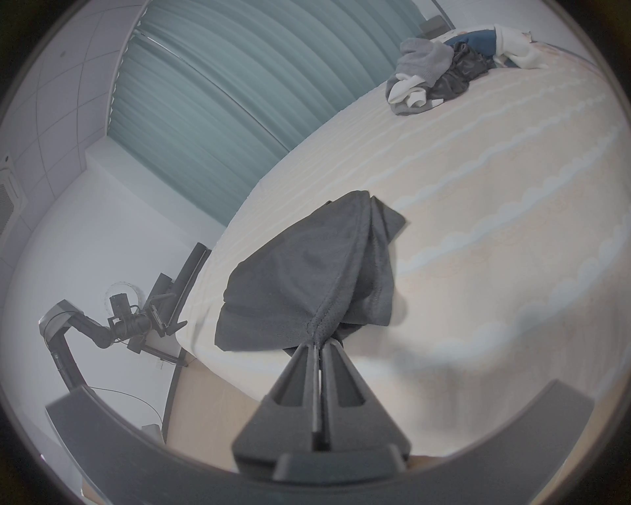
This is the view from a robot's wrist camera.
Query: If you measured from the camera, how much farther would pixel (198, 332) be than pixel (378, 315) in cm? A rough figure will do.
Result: I'd say 29 centimeters.
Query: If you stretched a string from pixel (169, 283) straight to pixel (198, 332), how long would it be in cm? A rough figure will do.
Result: roughly 203 centimeters
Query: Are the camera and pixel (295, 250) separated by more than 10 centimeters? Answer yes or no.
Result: Yes
